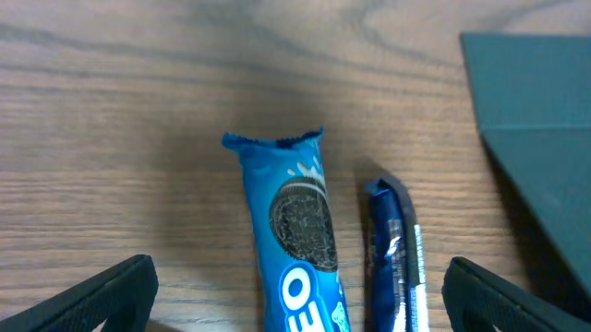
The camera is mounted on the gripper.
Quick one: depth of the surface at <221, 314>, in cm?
About 16.3 cm from the camera.
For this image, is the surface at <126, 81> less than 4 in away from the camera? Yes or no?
no
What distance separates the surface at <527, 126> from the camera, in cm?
The camera is 21.2 cm from the surface at <527, 126>.
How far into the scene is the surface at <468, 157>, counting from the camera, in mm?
203 mm from the camera.
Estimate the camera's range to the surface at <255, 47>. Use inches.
Roughly 7.9 in from the viewpoint.
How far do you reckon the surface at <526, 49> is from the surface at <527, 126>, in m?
Estimated: 0.065 m.
